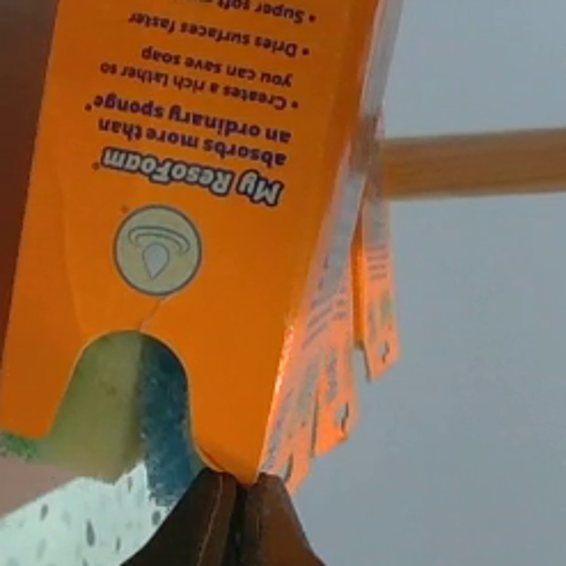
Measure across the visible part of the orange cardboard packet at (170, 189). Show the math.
True size: about 4.6 cm
Edges: (34, 168), (337, 216)
Size in the image = sqrt((337 - 34)^2 + (216 - 168)^2) = 307 px
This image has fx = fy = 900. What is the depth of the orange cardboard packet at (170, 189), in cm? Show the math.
Depth = focal length * true size / size in the image = 900 * 4.6 / 307 = 13.5 cm
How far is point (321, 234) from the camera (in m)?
0.132
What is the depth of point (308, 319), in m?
0.141
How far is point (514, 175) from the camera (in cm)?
39.9
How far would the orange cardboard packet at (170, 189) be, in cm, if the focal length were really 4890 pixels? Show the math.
Depth = focal length * true size / size in the image = 4890 * 4.6 / 307 = 73.3 cm
